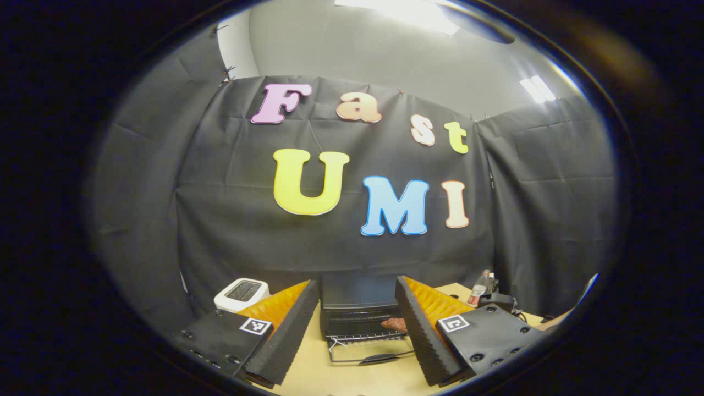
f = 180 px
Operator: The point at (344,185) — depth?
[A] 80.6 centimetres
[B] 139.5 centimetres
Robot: A
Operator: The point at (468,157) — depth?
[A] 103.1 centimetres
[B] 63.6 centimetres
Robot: A
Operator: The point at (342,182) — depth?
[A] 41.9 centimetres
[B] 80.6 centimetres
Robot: B
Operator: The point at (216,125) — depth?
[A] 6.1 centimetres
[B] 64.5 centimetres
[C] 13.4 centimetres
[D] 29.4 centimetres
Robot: B
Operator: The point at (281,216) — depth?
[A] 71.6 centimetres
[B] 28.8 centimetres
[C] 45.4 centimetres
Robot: A
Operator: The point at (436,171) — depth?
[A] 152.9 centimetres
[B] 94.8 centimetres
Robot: B
